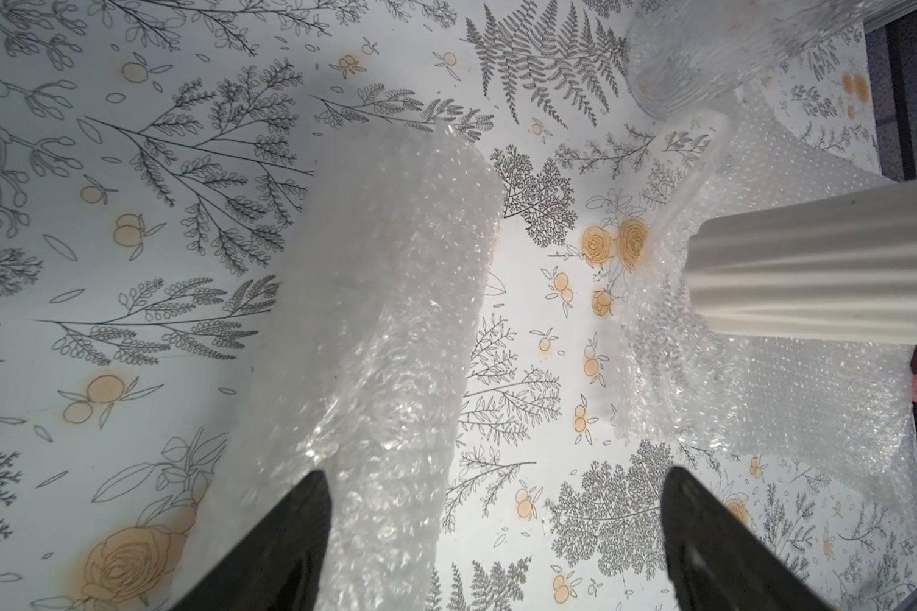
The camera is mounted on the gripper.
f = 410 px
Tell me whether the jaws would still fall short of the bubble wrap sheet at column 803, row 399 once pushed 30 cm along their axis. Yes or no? no
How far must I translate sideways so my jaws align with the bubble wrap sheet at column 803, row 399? 31 cm to the right, roughly.
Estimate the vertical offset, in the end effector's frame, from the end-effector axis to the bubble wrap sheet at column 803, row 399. It's 21 cm down.
